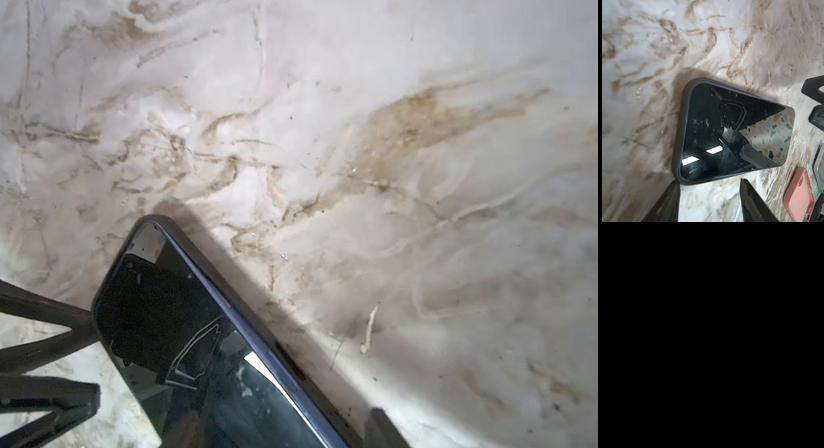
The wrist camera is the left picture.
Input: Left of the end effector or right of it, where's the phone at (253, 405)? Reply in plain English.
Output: Looks like left.
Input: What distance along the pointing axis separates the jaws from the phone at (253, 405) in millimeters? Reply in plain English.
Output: 30 millimeters from the fingertips.
